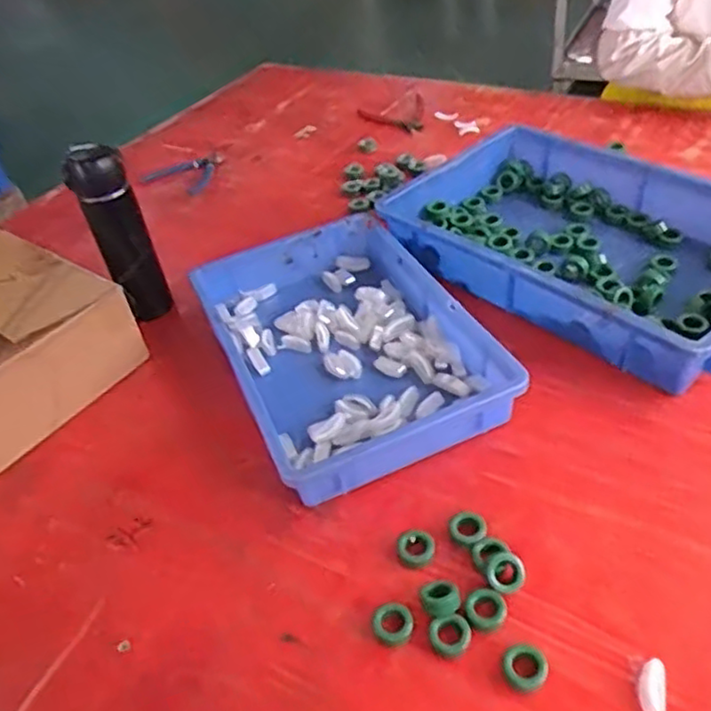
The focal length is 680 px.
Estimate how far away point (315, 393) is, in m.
0.708
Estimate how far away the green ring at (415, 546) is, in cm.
56.8
